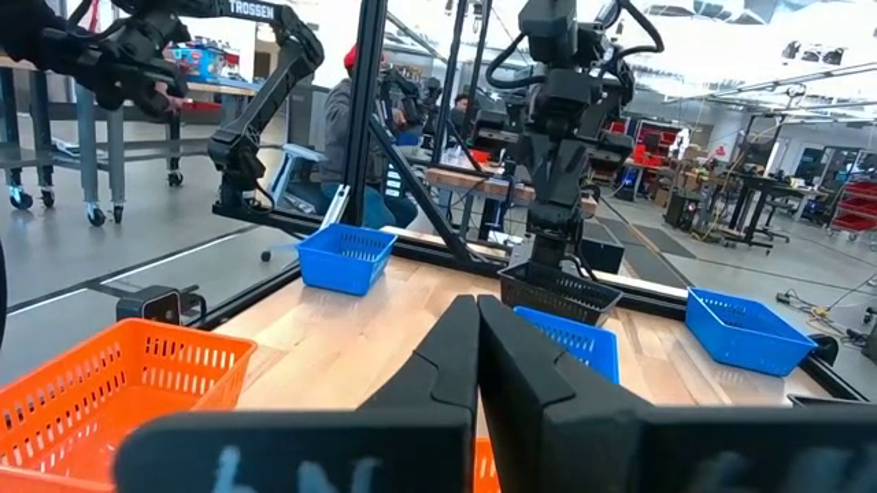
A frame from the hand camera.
In the plane at right angles to the fingers, the tool must move to align with the orange basket near column 151, row 370 by 0.240 m left and 0.163 m down.
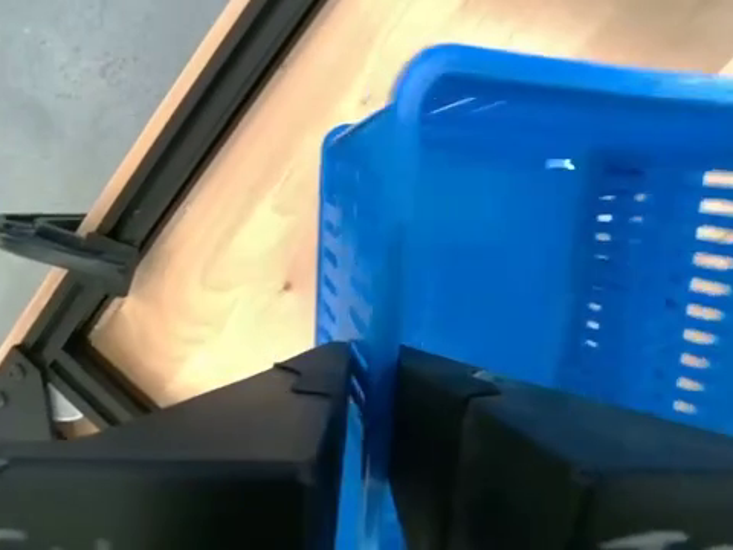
In the plane at right angles to the fingers, the tool must move to align with the blue basket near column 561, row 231 by 0.080 m right and 0.010 m up.
